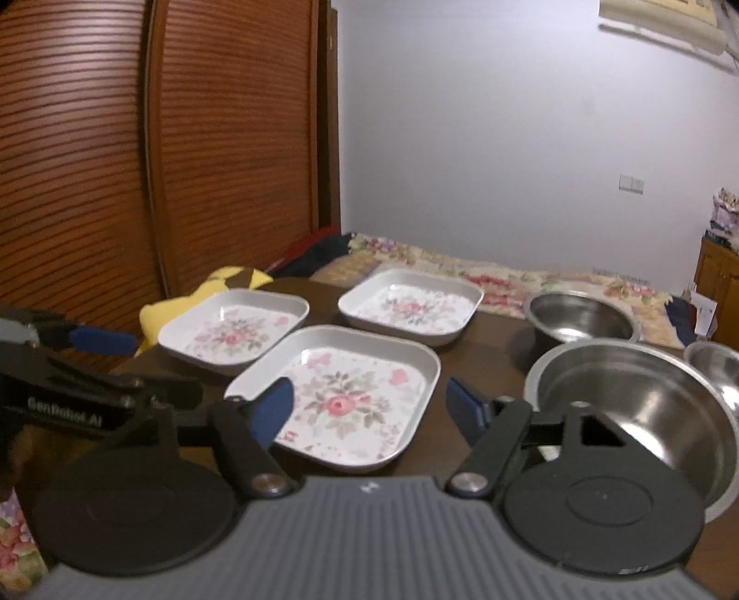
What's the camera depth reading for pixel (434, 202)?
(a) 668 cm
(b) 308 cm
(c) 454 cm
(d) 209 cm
d
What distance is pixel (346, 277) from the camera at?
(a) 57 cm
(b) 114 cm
b
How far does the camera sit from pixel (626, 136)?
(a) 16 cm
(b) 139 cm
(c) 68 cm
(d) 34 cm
b
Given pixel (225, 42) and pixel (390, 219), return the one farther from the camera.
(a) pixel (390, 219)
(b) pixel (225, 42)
a
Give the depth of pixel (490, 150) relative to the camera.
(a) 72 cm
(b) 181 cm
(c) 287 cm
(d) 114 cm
b
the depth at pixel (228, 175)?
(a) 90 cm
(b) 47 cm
a
